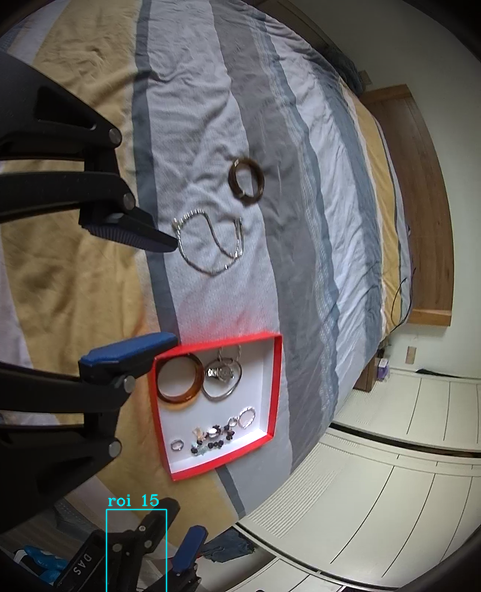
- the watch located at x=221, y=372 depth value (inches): 12
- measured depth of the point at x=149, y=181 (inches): 9
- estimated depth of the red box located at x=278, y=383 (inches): 14
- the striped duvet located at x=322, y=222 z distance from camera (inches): 20
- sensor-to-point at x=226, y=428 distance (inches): 13
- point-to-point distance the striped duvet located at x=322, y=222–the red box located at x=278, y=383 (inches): 15
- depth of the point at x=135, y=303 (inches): 9
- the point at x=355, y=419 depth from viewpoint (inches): 49
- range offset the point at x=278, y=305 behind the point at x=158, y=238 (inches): 12
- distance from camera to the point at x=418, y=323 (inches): 51
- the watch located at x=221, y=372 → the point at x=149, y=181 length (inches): 11
